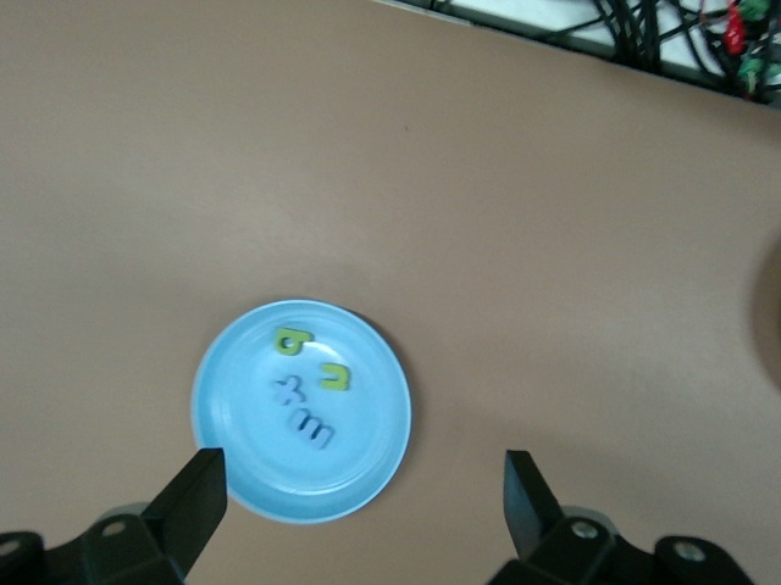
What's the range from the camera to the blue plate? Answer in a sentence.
The blue plate appears at a camera distance of 0.44 m.

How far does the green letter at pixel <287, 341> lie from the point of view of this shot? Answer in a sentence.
From where the picture was taken, the green letter at pixel <287, 341> is about 0.44 m away.

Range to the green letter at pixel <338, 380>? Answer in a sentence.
From the viewpoint of this photo, the green letter at pixel <338, 380> is 0.43 m away.

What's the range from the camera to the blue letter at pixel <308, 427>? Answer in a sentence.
The picture puts the blue letter at pixel <308, 427> at a depth of 0.43 m.

